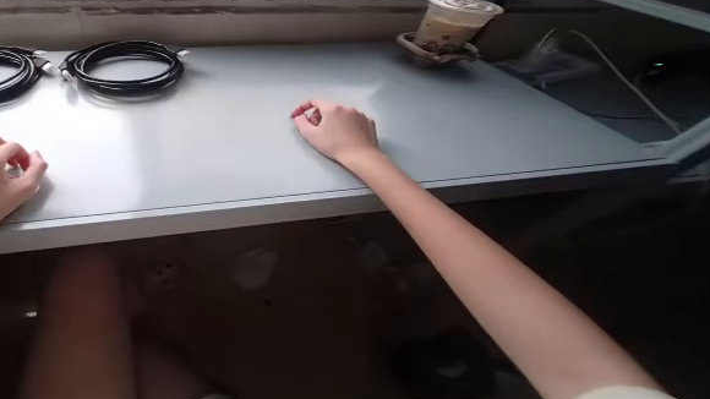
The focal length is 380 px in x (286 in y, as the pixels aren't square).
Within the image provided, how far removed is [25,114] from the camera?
0.361m

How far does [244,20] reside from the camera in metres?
0.543

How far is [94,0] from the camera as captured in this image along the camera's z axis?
40.9cm

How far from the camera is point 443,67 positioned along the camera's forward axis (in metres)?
0.668

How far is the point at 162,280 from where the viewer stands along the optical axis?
990 mm

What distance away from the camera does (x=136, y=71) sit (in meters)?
0.453

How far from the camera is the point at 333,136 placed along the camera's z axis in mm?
416

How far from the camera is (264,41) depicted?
57.8 cm

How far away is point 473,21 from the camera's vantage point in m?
0.602
